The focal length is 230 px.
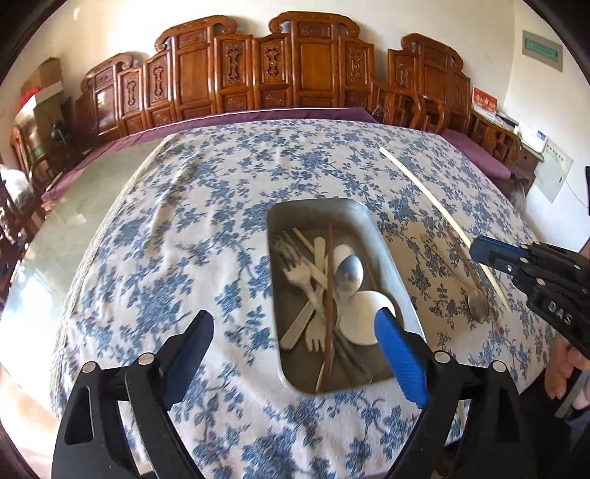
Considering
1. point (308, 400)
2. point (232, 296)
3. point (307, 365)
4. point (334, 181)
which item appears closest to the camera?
point (308, 400)

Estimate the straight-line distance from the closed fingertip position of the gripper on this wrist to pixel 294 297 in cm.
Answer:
11.5

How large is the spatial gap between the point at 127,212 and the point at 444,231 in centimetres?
57.2

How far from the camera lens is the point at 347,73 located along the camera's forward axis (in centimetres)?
99.2

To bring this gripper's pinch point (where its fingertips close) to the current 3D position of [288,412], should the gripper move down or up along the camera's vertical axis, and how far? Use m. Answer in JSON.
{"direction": "down", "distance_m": 0.110}

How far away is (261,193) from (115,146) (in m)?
1.308

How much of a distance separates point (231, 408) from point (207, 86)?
56.61 inches

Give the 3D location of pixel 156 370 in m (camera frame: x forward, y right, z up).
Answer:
(0.065, -0.052, -0.045)

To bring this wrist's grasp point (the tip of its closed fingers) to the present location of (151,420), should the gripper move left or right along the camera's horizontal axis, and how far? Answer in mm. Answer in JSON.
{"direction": "left", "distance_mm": 41}

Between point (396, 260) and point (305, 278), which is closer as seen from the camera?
point (305, 278)

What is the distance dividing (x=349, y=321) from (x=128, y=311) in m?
0.264

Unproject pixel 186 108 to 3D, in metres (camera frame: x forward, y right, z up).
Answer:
(1.047, -0.644, 0.850)

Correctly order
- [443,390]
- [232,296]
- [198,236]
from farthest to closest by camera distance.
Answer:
[198,236]
[232,296]
[443,390]

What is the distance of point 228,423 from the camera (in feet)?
0.511

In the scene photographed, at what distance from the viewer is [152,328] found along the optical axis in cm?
21.1

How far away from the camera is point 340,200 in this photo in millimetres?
272

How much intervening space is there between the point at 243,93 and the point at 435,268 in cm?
129.3

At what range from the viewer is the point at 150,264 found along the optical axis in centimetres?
26.9

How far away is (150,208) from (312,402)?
0.397m

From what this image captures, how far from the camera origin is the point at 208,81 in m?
0.970

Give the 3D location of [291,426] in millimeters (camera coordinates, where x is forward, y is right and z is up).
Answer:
(157, -3, -156)

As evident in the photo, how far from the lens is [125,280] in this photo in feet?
0.819

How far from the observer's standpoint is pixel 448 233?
1.032ft

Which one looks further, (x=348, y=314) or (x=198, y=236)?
(x=198, y=236)

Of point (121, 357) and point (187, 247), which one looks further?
point (187, 247)

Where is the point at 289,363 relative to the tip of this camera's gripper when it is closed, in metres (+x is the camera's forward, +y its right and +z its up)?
(0.067, -0.005, -0.072)

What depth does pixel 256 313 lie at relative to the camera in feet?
0.763
